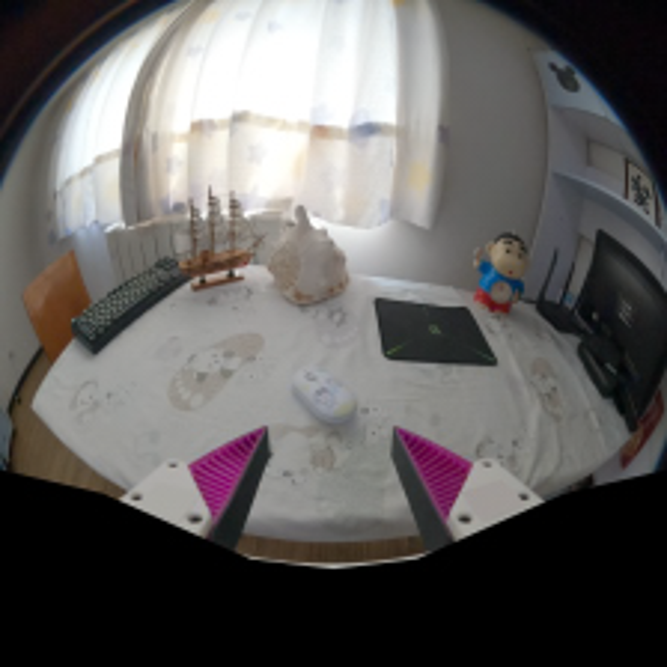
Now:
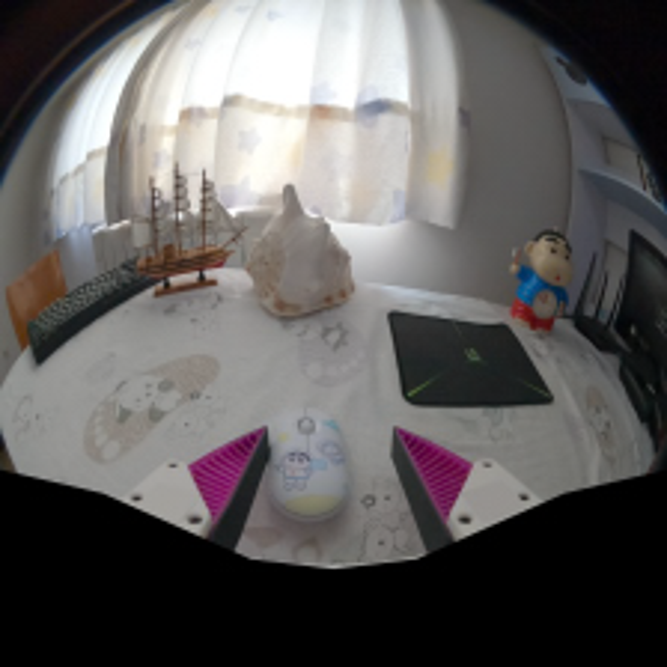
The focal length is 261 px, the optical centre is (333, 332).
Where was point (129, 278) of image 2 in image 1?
[168, 276]
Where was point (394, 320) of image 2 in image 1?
[379, 304]
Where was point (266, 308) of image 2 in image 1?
[287, 297]
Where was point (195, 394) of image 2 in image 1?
[251, 357]
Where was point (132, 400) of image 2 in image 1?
[205, 366]
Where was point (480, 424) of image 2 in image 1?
[435, 373]
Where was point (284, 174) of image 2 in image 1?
[288, 182]
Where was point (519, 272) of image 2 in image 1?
[480, 266]
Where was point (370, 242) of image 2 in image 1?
[360, 239]
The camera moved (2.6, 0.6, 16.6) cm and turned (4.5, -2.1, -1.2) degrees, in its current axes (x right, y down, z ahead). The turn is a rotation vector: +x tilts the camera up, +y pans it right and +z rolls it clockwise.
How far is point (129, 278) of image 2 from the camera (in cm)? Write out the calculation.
Match in image 1: (168, 276)
Lens distortion: too large to triangulate
Depth by eye ≈ 38.3 cm
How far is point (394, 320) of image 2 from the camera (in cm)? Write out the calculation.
Match in image 1: (379, 304)
Lens distortion: small
Without the rotation = (379, 304) rotated by (-4.5, 2.1, 1.2) degrees = (389, 326)
Shift in y = 326 − 320 = 6 px, too small to triangulate
Depth by eye ≈ 40.6 cm
